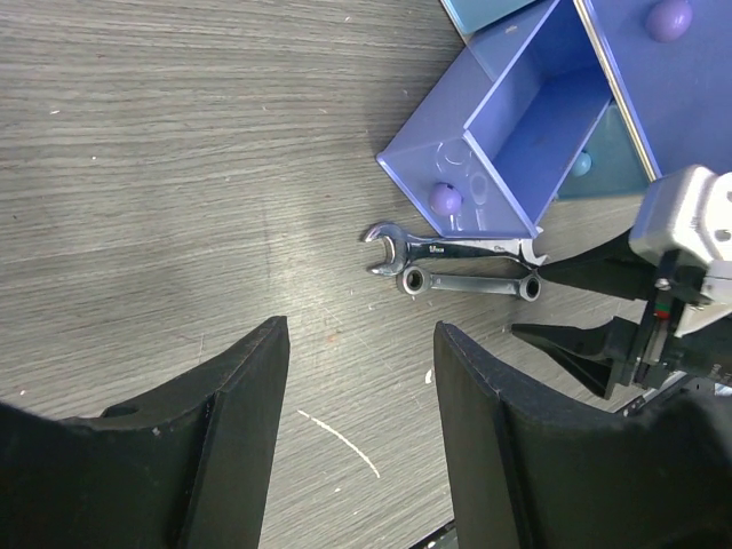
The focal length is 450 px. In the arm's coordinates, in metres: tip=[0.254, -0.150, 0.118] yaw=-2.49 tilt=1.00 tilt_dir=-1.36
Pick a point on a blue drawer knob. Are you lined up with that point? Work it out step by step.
Blue drawer knob: pixel (446, 200)
Where the gripper would land if lowered vertically: (359, 327)
Error right in the image ≈ 0.095 m
Error up in the image ≈ 0.058 m
Image right, in the arm's axes = (cos(yaw), sin(yaw)) = (cos(-2.49), sin(-2.49)) = (-0.795, -0.606)
Image up, in the arm's axes = (-sin(yaw), cos(yaw)) = (0.606, -0.795)
Move = error right · image right + error up · image up = 0.095 · (-0.795, -0.606) + 0.058 · (0.606, -0.795) = (-0.040, -0.104) m
New position = tip + move = (0.254, -0.150) + (-0.040, -0.104) = (0.214, -0.254) m
Length of the move = √((-0.040)² + (-0.104)²) = 0.111 m
Lined up (within 0.02 m)? 0.111 ≥ 0.02, so no
